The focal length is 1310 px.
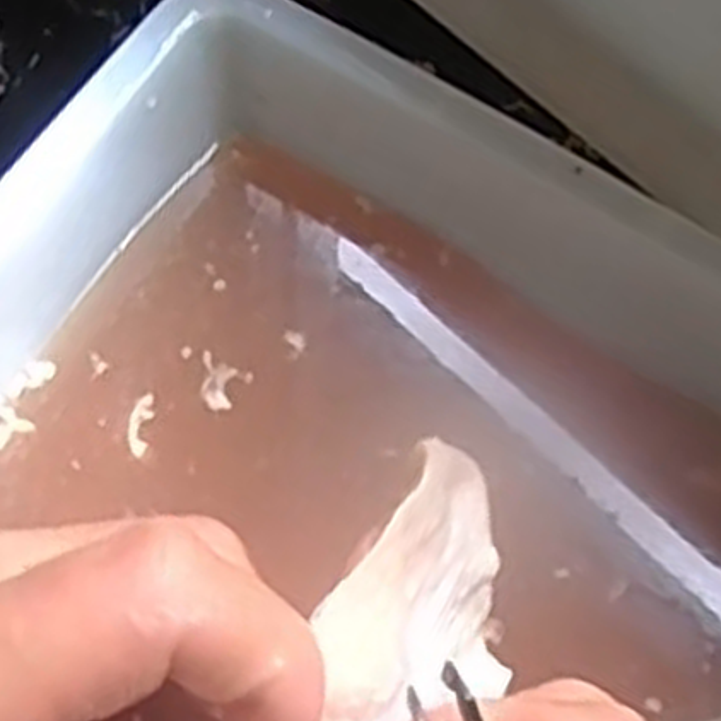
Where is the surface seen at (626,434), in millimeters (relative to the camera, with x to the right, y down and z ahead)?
(125, 35, 626)

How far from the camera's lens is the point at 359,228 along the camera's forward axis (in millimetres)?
636

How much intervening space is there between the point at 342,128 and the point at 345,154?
1.3cm

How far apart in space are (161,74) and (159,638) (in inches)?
17.07

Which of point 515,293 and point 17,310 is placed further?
point 515,293

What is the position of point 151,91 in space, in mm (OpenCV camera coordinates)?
(-92, -118, 569)

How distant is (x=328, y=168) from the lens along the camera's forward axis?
0.64 meters

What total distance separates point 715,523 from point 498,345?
0.13 m

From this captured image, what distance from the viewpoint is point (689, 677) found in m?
0.59

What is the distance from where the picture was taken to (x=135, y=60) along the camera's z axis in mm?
563

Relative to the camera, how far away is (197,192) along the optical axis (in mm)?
633

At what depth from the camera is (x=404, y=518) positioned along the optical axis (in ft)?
0.70

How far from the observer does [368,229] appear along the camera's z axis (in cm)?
63.5

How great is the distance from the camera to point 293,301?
62.6cm

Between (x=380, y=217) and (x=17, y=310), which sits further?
(x=380, y=217)

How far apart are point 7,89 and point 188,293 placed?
0.18 meters

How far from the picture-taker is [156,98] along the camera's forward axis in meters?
0.58

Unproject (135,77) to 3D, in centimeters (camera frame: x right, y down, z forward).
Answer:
(-9.8, -12.3, 56.1)

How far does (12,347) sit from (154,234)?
3.45 inches
